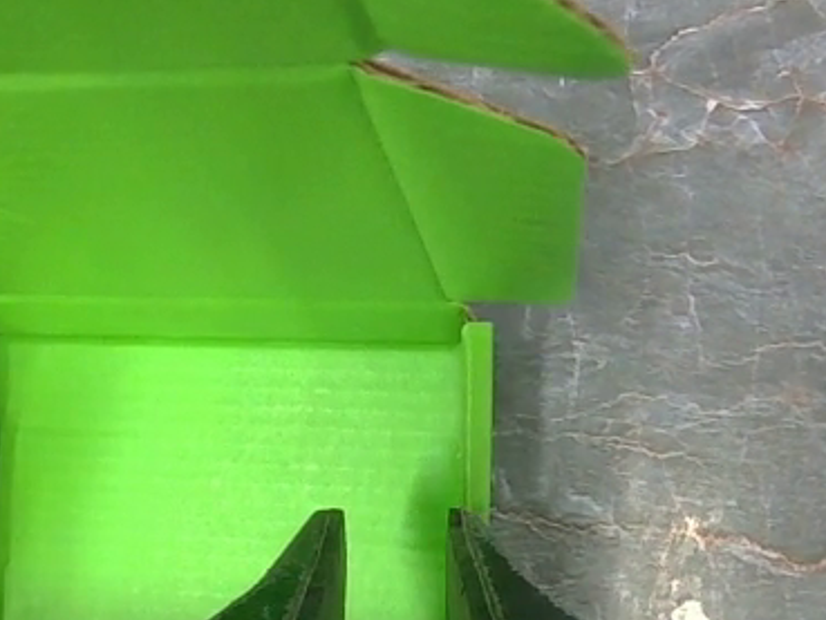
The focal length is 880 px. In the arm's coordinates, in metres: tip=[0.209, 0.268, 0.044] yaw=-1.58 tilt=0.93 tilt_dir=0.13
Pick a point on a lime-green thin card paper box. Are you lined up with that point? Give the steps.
Lime-green thin card paper box: at (169, 245)
Where the gripper would land if lowered straight down: (418, 521)
Gap right in the image ≈ -0.031 m
Gap up in the image ≈ 0.047 m
Image right, in the arm's axes = (cos(yaw), sin(yaw)) = (cos(-1.58), sin(-1.58)) = (-0.009, -1.000)
Image up, in the arm's axes = (-sin(yaw), cos(yaw)) = (1.000, -0.009)
Move = gap right × image right + gap up × image up = -0.031 × (-0.009, -1.000) + 0.047 × (1.000, -0.009) = (0.047, 0.031) m
New position = tip + move = (0.209, 0.268) + (0.047, 0.031) = (0.256, 0.299) m
Distance to move = √(0.047² + 0.031²) = 0.056 m
Lined up (within 0.02 m)? 0.056 ≥ 0.02, so no
